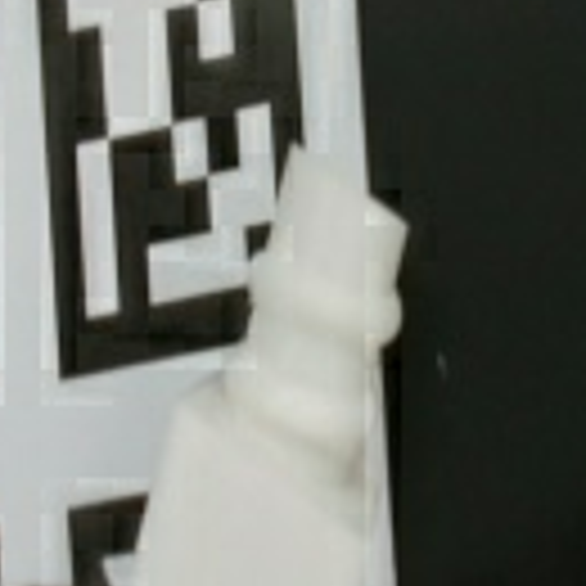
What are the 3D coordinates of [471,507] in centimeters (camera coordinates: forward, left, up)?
(12.6, -3.2, -2.2)

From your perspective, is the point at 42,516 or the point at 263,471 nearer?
the point at 263,471

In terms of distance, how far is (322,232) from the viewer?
0.107m

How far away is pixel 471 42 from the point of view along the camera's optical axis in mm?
125

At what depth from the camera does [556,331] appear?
123 mm

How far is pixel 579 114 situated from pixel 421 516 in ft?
0.162

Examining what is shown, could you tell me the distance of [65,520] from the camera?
0.459 feet

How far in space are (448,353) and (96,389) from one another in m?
0.065

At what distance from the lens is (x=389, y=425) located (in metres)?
0.129

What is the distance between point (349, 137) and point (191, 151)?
2.9 centimetres

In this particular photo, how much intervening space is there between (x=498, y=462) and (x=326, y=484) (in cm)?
4.0

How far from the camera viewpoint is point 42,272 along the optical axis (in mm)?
140

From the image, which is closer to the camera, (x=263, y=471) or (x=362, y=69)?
(x=263, y=471)

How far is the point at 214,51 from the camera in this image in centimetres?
13.3

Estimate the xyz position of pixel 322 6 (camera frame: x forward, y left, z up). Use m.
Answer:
(0.129, -0.005, 0.029)

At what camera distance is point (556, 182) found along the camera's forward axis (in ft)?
0.403

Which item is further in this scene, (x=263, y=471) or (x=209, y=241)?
(x=209, y=241)

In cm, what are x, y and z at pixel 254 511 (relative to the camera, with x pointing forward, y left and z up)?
(9.9, 0.5, -1.7)

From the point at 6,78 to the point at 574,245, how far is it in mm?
107

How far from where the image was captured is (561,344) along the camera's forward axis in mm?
123
